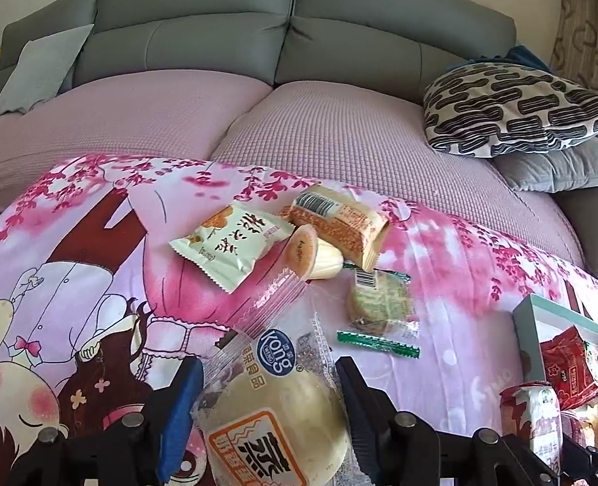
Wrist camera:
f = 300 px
* **spatial distance the pink cover at (315, 129) to the green wrapper strip at (377, 344):** 14.2 inches
* **farther one between the pink cover at (315, 129) and the green wrapper strip at (377, 344):** the pink cover
* **the white pack at (228, 245) camera distance:** 8.9 inches
* **d(the white pack at (228, 245), the pink cartoon cloth at (459, 293)):** 8.5 inches
